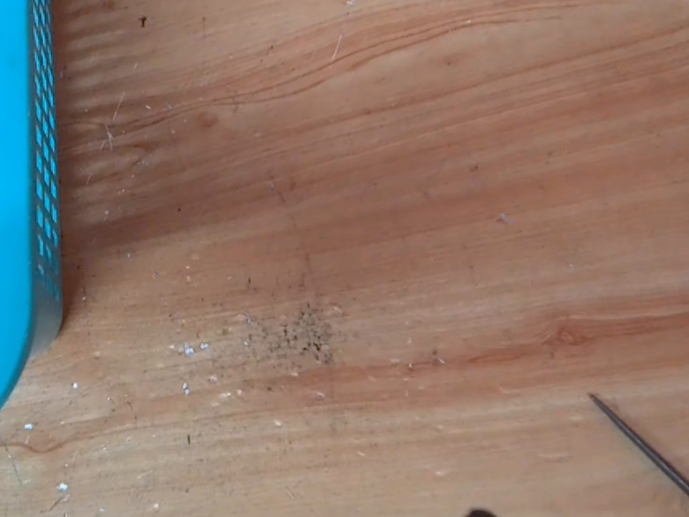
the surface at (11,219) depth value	14 centimeters.
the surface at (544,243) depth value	26 centimeters.
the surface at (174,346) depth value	24 centimeters.
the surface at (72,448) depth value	23 centimeters.
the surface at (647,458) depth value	24 centimeters.
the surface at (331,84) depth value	27 centimeters.
